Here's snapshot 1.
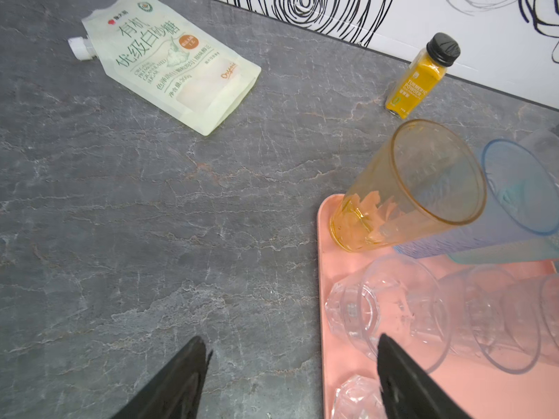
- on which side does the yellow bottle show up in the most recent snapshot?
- Right.
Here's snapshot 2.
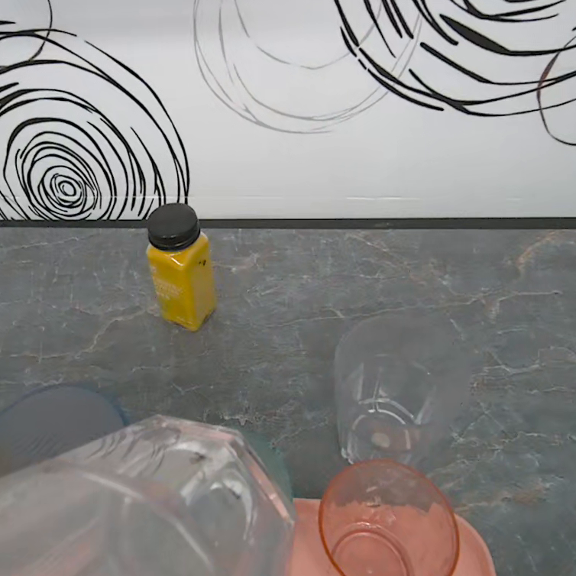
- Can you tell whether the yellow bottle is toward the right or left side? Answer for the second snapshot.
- Left.
